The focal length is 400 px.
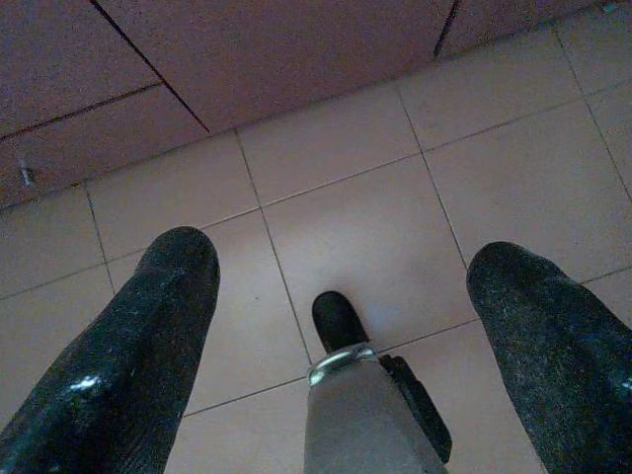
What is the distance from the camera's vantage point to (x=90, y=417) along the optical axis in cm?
5.3

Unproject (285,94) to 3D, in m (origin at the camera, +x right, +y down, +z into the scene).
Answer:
(-0.053, -0.223, 0.623)

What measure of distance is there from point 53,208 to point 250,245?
0.353m

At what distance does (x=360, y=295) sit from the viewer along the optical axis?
65.8 centimetres

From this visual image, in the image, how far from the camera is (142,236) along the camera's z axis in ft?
2.259

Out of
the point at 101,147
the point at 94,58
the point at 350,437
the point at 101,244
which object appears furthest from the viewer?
the point at 101,244

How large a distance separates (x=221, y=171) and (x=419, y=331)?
42.3 centimetres

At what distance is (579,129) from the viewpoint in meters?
0.657

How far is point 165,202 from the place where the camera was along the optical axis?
0.688m

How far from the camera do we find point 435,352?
0.638 metres

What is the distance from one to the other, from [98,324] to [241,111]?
612mm

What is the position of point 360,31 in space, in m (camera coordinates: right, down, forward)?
(0.053, -0.267, 0.515)

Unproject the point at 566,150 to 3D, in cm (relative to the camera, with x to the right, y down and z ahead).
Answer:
(40.5, -14.2, 65.5)

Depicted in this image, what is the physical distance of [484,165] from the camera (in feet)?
2.195

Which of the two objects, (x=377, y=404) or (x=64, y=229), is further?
(x=64, y=229)

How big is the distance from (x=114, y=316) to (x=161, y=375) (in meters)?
0.013

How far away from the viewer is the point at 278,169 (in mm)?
679

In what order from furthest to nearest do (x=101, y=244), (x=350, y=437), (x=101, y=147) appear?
(x=101, y=244) → (x=101, y=147) → (x=350, y=437)

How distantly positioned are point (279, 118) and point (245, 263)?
254mm

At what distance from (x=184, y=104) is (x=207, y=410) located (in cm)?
47.9

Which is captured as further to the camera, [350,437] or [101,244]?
[101,244]

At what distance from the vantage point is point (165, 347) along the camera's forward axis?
6.8cm

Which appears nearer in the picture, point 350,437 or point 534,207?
point 350,437
